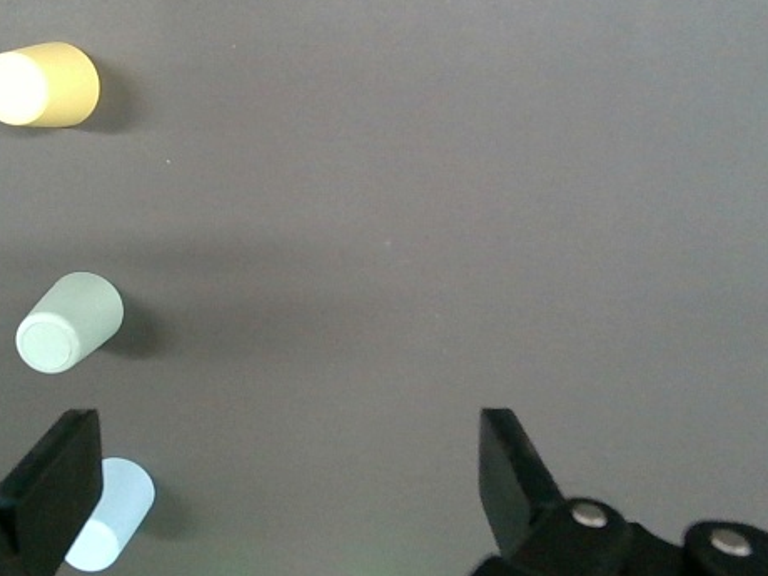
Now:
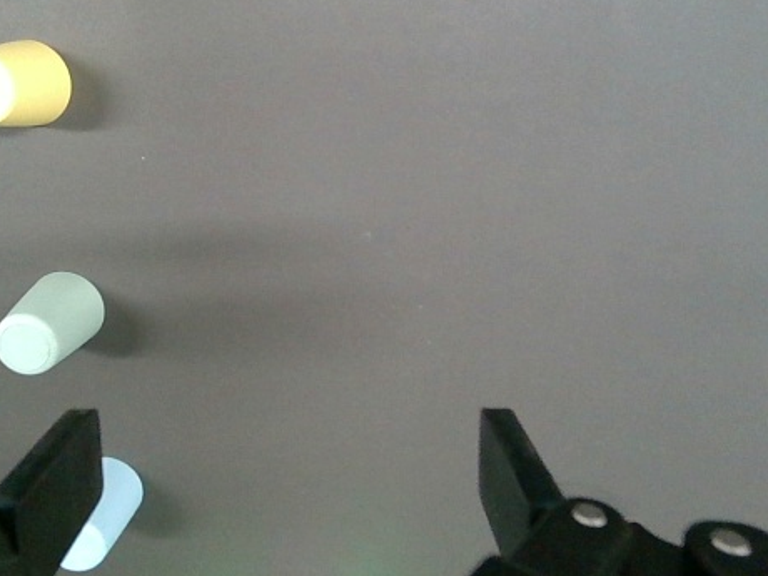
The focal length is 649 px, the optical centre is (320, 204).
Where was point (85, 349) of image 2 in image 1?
[104, 350]
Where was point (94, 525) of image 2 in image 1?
[107, 526]
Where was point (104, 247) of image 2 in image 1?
[125, 249]
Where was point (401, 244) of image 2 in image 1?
[420, 253]
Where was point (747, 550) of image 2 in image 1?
on the gripper
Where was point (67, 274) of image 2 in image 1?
[88, 275]
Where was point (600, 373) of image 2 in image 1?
[611, 385]
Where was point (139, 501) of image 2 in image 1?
[150, 502]
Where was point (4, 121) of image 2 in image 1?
[35, 121]
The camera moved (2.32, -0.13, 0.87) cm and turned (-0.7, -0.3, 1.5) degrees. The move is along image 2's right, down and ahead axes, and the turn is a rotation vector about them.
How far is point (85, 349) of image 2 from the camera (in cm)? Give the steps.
Same point in image 1: (104, 350)
Lens distortion: small
With the camera's turn undone = (104, 350) rotated by (0.7, 0.3, -1.5) degrees = (112, 347)
Parallax in x = 112 - 85 = 27 px
Pixels from centre = 112 - 320 = -208 px
Depth = (focal length * move right - pixels from centre * move ahead) / parallax = (649 * 2.32 - (-208) * 0.87) / 27 = (1505.68 - (-180.96)) / 27 = 1686.64 / 27 = 62.5 cm
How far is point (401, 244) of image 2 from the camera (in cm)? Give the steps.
Same point in image 1: (420, 253)
Lens distortion: small
With the camera's turn undone = (420, 253) rotated by (0.7, 0.3, -1.5) degrees = (425, 242)
Parallax in x = 425 - 401 = 24 px
Pixels from centre = 425 - 320 = 105 px
Depth = (focal length * move right - pixels from centre * move ahead) / parallax = (649 * 2.32 - 105 * 0.87) / 24 = (1505.68 - 91.35) / 24 = 1414.33 / 24 = 58.9 cm
